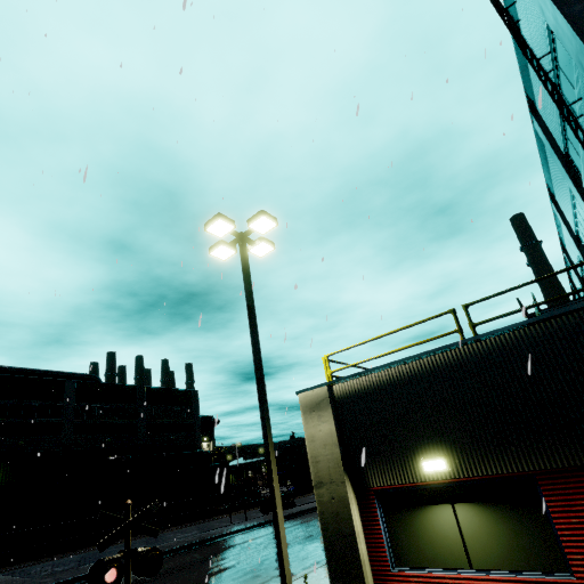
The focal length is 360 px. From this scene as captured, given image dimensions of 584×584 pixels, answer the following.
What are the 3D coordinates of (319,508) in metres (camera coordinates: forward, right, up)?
(8.17, 0.63, -5.07)

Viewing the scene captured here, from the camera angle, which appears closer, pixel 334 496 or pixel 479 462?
pixel 479 462

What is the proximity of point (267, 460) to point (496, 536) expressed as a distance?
4767 millimetres

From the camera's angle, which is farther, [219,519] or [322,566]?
[219,519]

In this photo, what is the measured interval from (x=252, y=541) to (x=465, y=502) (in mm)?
17028

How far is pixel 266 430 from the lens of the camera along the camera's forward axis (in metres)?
8.76

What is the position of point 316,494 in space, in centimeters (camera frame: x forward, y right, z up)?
(832, 56, -483)

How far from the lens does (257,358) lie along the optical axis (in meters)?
9.59

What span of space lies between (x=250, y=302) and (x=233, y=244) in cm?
233

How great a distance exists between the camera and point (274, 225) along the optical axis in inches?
437

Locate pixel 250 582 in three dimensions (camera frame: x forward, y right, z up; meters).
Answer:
(11.77, -1.46, -10.06)

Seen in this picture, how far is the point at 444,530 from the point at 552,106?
540 inches

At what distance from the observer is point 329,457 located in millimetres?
8388

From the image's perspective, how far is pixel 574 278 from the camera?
1249 inches

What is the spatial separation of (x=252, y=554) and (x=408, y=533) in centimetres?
1212

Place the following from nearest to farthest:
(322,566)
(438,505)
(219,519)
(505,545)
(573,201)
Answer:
1. (505,545)
2. (438,505)
3. (322,566)
4. (573,201)
5. (219,519)

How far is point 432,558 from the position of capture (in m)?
6.85

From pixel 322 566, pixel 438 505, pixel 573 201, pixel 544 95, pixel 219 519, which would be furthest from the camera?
pixel 219 519

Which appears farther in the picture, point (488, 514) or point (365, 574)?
point (365, 574)

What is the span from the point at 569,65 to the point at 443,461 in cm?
1051

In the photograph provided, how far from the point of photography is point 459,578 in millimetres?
6408

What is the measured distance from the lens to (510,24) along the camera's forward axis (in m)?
11.7

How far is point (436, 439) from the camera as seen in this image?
24.0 ft
